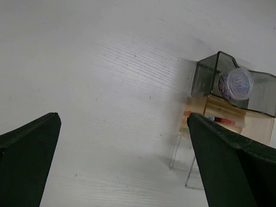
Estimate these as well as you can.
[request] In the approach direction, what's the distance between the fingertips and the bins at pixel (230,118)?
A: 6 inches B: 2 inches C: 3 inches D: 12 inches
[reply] A: 6 inches
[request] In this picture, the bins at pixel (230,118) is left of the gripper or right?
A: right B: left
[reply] A: right
